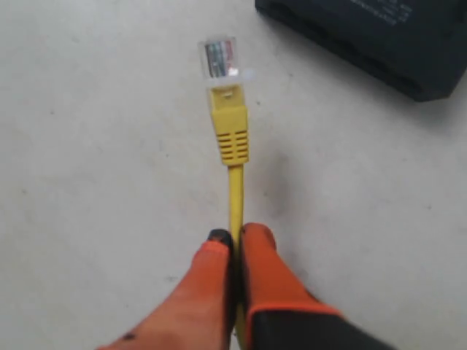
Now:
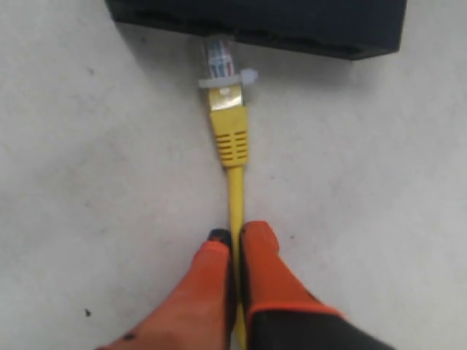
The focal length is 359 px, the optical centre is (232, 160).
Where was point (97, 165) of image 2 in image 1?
[270, 165]
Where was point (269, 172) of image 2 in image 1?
[402, 154]
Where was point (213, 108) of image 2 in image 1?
moved
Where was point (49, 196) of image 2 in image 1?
hidden
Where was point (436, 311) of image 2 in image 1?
out of view
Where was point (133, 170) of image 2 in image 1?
[295, 166]
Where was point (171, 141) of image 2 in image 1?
[319, 141]
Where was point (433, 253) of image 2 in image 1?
out of view
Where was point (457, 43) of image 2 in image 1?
out of view
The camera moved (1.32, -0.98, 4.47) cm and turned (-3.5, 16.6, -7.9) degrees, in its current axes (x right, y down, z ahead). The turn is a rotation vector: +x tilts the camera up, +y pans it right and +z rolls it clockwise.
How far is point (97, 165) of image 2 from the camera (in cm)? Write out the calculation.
Match in image 1: (270, 165)
Lens distortion: small
Without the rotation = (270, 165) rotated by (3.5, -16.6, 7.9) degrees = (166, 141)
Disparity in x = 166 - 97 = 69 px
Pixels from centre = 166 - 232 = -66 px
Depth = (focal length * move right - pixels from centre * move ahead) / disparity = (359 * 1.32 - (-66) * 4.47) / 69 = (473.88 - (-295.02)) / 69 = 768.9 / 69 = 11.1 cm
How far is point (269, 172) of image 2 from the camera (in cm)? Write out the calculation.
Match in image 1: (402, 154)
Lens distortion: small
Without the rotation = (402, 154) rotated by (3.5, -16.6, 7.9) degrees = (288, 148)
Disparity in y = 148 - 172 = -24 px
Pixels from centre = 148 - 160 = -12 px
Depth = (focal length * move down - pixels from centre * move ahead) / disparity = (359 * (-0.98) - (-12) * 4.47) / (-24) = (-351.82 - (-53.64)) / (-24) = -298.18 / (-24) = 12.4 cm
